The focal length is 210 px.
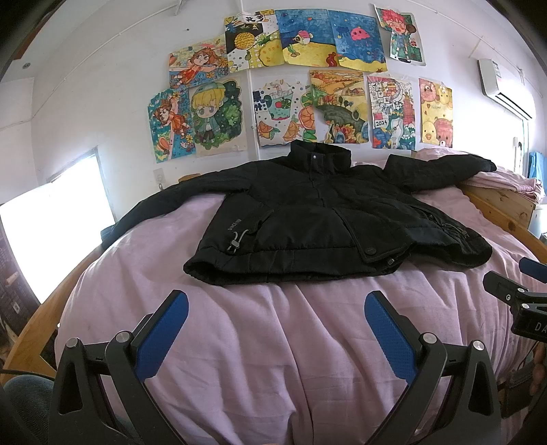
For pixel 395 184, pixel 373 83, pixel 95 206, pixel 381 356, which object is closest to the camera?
pixel 381 356

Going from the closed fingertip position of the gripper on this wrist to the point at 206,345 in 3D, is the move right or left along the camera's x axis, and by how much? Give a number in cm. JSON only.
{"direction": "left", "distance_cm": 6.2}

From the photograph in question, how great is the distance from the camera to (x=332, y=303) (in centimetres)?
19.7

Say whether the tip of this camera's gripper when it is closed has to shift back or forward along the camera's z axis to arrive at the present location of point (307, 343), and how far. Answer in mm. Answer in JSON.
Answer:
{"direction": "forward", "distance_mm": 34}

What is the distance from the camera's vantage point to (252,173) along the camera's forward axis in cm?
63.7

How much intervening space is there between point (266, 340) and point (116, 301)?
0.184m

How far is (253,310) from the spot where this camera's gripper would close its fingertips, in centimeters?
7.9

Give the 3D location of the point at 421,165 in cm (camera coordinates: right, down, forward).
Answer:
(49.2, -21.6, 54.8)

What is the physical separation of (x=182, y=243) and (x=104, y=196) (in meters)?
1.295

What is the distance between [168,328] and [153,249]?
0.783 feet

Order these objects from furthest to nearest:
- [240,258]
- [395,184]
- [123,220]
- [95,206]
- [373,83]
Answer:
[95,206]
[373,83]
[395,184]
[123,220]
[240,258]

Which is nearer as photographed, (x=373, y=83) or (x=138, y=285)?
(x=138, y=285)

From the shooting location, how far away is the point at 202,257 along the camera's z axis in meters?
0.217

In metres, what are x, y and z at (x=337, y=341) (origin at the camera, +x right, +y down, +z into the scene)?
(0.056, 0.099, 0.163)

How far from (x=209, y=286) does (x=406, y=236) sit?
230mm

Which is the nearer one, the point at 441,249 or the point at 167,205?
the point at 441,249

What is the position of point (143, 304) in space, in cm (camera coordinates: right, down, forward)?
(-14.5, 8.2, 18.8)

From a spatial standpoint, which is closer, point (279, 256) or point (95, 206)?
point (279, 256)

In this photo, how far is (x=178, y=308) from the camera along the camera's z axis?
0.097m

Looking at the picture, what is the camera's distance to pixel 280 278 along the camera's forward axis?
224 mm

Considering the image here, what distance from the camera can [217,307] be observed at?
0.642ft

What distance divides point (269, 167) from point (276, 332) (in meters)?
0.600

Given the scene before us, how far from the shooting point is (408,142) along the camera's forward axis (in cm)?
83.6

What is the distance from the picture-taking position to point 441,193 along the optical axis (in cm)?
48.2

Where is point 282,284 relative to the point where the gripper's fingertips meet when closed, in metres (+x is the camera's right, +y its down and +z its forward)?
(0.010, 0.025, 0.095)

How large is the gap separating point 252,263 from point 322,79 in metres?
0.908

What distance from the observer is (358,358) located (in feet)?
0.480
